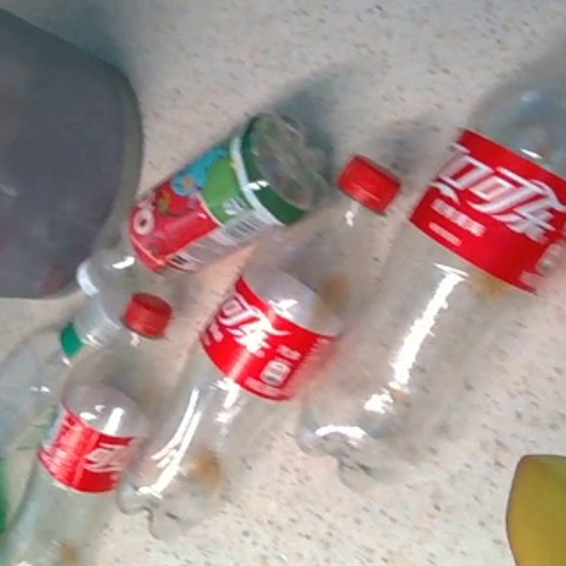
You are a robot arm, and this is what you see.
Q1. Does a leftward nudge carry the red cap @ x=371, y=184 toward the centre or away from the centre of the image?
A1. toward the centre

Q2. If the arm on the image's right takes whichever of the two is further right, which does it take, the red barcode label @ x=499, y=210 or the red cap @ x=371, y=184?
A2. the red barcode label

Q3. After a pan to centre the red barcode label @ x=499, y=210 that goes twice as far as needed, on which side of centre does the red barcode label @ x=499, y=210 end up, left or right?
A3. left

